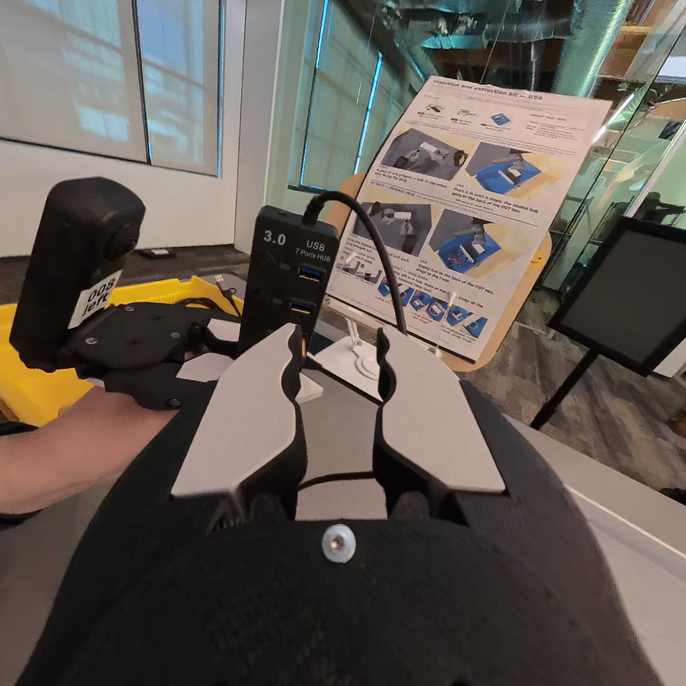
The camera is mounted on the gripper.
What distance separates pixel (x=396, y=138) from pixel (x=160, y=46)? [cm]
309.1 cm

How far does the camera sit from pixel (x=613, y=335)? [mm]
732 mm

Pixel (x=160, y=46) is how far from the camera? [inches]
89.5 in

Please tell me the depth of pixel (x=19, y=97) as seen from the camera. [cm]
180.5 cm

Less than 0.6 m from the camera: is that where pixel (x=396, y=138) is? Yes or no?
yes

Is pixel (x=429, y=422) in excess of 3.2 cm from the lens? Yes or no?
yes

